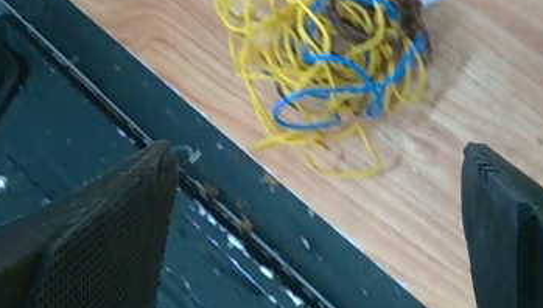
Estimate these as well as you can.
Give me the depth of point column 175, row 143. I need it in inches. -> 15.7in
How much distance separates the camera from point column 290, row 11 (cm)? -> 29.1cm
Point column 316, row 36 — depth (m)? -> 0.278m
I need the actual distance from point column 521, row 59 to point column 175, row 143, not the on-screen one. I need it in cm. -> 20.5cm
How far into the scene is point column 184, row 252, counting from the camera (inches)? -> 14.6in
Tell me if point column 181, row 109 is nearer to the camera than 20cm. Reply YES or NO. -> NO
